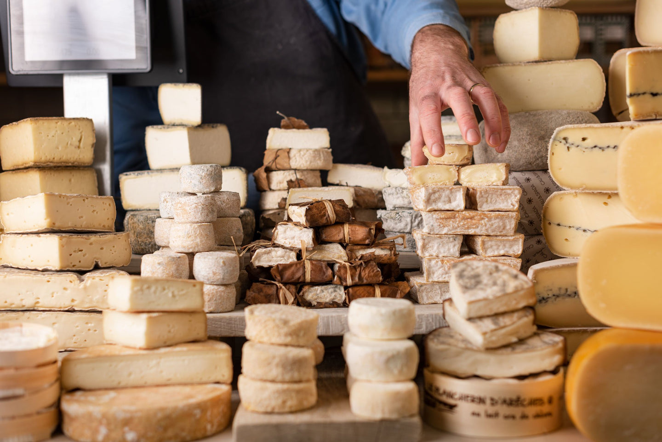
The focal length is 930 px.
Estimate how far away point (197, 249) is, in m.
1.24
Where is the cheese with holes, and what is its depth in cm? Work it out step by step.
Pixel: (154, 359)
Opposite edges: (60, 371), (231, 362)
Span in pixels = √((231 - 60)² + (371 - 362)²) = 171 px
Physical span ≈ 19.6 cm
Depth = focal length · physical span / span in pixels = 930 · 19.6 / 171 = 106.6 cm
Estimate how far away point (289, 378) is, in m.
1.02
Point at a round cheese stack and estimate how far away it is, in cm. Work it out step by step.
Pixel: (494, 404)
Opposite edges: (424, 405), (562, 405)
Span in pixels = 562 - 424 = 138 px
Physical span ≈ 15.0 cm
Depth = focal length · physical span / span in pixels = 930 · 15.0 / 138 = 101.1 cm
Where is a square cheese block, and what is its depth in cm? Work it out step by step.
Pixel: (548, 85)
Opposite edges: (487, 81), (605, 86)
Span in pixels = √((605 - 487)² + (86 - 81)²) = 118 px
Physical span ≈ 18.4 cm
Depth = focal length · physical span / span in pixels = 930 · 18.4 / 118 = 145.0 cm
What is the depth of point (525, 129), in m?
1.44
